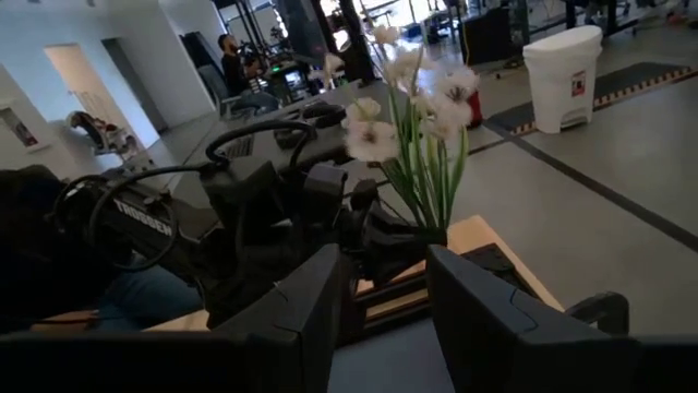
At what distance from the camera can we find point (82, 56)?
4.60 metres

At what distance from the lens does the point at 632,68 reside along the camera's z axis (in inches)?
118.03

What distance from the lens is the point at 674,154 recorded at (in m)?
1.91

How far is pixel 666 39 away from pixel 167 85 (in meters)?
5.96

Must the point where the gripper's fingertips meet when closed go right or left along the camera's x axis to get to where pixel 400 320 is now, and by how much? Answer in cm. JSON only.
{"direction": "right", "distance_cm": 5.8}

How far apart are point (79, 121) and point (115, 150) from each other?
523 mm

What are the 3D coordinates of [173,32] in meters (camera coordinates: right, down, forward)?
(-2.499, -2.324, 4.925)

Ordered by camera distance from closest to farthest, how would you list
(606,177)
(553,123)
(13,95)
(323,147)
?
1. (323,147)
2. (606,177)
3. (553,123)
4. (13,95)

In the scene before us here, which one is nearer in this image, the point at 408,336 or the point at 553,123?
the point at 408,336

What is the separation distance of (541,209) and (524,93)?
184.9 cm

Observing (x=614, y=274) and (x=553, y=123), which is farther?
(x=553, y=123)

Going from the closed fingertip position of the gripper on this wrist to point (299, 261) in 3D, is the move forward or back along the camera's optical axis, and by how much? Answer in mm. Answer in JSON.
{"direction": "forward", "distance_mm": 228}

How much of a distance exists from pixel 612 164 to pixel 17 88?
5.78 meters

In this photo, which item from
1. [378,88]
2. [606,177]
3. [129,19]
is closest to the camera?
[378,88]

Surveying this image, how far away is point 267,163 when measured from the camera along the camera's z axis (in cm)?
33.2

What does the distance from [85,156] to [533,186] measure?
5163 mm

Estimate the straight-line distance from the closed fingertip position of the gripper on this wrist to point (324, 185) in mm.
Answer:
218

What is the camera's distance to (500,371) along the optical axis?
0.06 meters

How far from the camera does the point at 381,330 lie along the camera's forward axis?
1.633 ft

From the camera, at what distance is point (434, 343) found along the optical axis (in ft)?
1.50

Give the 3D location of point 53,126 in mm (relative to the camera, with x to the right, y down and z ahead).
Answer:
(-3623, -873, 4256)

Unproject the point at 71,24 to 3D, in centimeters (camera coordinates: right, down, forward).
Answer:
(-361.2, -223.0, 451.0)

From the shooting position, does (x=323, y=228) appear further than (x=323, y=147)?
No

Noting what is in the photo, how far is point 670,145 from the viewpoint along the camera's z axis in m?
1.99

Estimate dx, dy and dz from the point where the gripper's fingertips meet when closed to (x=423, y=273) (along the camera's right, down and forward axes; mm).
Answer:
(101, 98, 441)

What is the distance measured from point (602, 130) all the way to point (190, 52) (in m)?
5.06

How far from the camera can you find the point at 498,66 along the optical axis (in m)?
4.16
